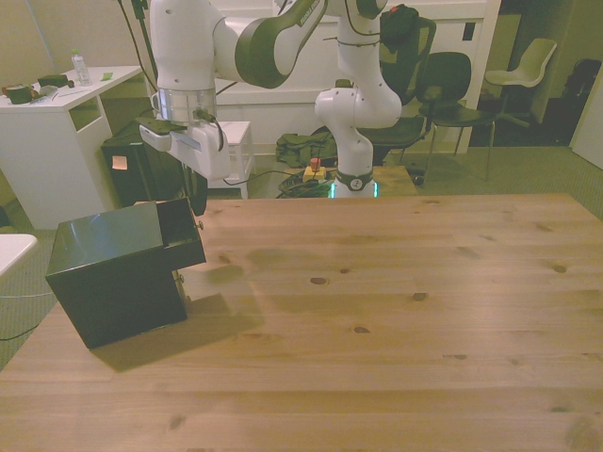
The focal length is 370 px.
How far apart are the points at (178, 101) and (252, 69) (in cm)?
11.9
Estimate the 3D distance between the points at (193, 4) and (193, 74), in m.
0.089
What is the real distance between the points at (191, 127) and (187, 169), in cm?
9.8
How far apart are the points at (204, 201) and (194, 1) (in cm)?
31.1
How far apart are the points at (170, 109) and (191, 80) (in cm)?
5.5
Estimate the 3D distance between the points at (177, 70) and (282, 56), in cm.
15.2
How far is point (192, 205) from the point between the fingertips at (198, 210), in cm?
1.7
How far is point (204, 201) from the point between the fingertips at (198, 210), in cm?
2.5
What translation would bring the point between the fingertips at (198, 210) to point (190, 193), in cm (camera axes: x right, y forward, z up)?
-0.7, -2.3, 2.9
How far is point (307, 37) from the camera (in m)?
0.606
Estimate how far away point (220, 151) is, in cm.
54.4
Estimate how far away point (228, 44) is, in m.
0.544
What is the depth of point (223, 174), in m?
0.560
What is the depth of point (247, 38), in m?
0.523
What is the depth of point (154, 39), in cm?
51.0
